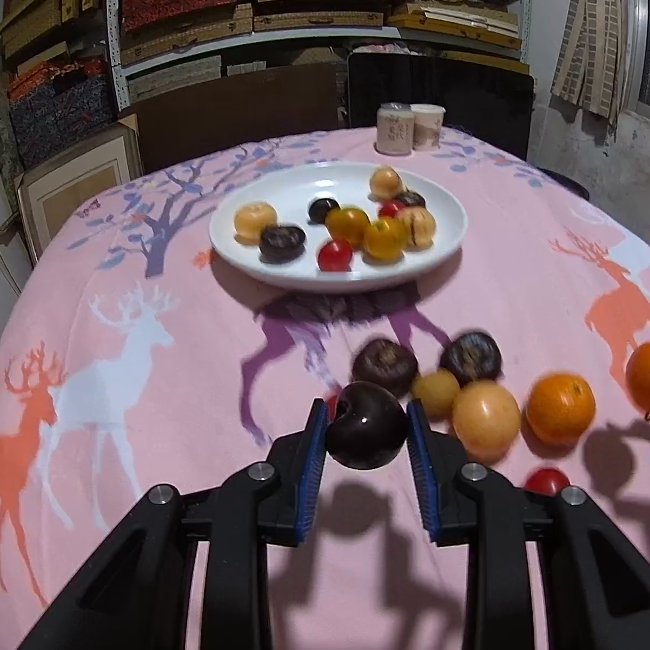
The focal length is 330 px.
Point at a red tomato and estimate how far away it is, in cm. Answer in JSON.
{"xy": [333, 258], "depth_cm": 26.1}
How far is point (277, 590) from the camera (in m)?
0.124
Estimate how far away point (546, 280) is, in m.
0.295
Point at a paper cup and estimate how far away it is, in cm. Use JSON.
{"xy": [429, 116], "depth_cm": 50.2}
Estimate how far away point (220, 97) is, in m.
0.974
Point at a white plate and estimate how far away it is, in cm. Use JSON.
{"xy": [291, 189], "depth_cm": 38.3}
